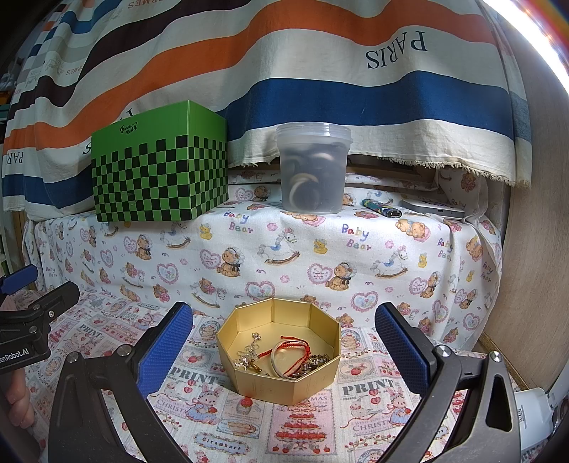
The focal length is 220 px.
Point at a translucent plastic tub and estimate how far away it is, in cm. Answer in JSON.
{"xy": [313, 150], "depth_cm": 22.3}
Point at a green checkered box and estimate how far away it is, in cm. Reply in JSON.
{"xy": [159, 164], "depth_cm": 19.9}
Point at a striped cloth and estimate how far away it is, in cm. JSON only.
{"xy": [423, 81], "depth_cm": 16.1}
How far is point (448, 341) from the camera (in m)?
0.27
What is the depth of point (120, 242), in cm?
25.7
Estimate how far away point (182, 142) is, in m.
0.19
